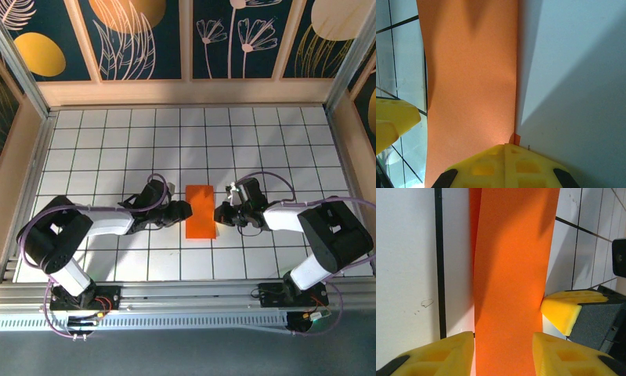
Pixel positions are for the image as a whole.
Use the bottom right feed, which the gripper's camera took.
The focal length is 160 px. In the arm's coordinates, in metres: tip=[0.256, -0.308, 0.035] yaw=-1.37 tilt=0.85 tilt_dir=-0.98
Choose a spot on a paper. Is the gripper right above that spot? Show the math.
Paper: at (509, 286)
Going straight down, the gripper lands at: (477, 327)
Gap right in the picture ≈ 0.031 m
Gap up in the picture ≈ 0.025 m
Picture right, in the arm's axes = (cos(yaw), sin(yaw)) = (cos(-1.37), sin(-1.37)) = (0.199, -0.980)
Picture up, in the arm's axes = (-sin(yaw), cos(yaw)) = (0.980, 0.199)
Move = gap right × picture right + gap up × picture up = 0.031 × (0.199, -0.980) + 0.025 × (0.980, 0.199) = (0.031, -0.025) m
New position = tip + move = (0.256, -0.308) + (0.031, -0.025) = (0.287, -0.333) m
Distance to move = √(0.031² + (-0.025)²) = 0.040 m
Lined up (within 0.02 m)? 0.040 ≥ 0.02, so no
